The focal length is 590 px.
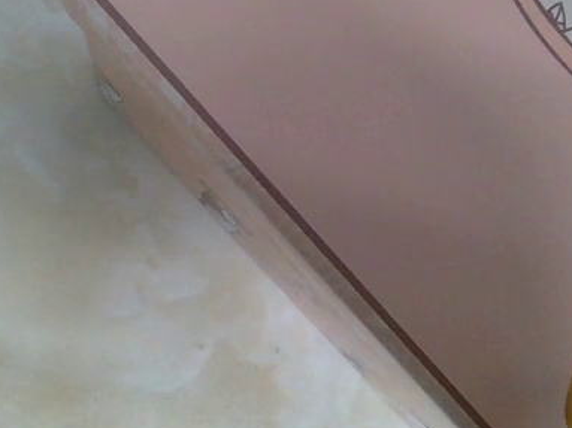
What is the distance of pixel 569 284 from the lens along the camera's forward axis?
10.8 centimetres

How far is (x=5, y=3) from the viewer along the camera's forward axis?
164 millimetres

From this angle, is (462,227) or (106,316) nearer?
(462,227)

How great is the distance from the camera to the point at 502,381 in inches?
4.11

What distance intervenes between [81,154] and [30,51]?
0.110 feet

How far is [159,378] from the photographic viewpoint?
0.173 m

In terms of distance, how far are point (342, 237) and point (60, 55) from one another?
0.114m

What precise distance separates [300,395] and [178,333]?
0.042 meters

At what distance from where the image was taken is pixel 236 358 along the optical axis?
0.586ft

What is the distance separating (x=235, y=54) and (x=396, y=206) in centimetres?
3.7

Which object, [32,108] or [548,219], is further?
[32,108]

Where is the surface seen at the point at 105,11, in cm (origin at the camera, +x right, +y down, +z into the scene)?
(-2.9, -3.3, 9.1)

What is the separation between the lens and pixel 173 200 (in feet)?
0.573

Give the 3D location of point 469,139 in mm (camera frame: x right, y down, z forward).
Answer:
(33, -13, 104)

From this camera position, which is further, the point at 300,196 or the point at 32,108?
the point at 32,108

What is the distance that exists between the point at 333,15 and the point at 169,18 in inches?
1.10

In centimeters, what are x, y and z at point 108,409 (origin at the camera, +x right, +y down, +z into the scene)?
(-5.0, 5.5, 16.9)

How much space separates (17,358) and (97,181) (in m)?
0.054

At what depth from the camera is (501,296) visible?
0.343 feet

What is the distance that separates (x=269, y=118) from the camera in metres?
0.096

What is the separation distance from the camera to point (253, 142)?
0.313ft
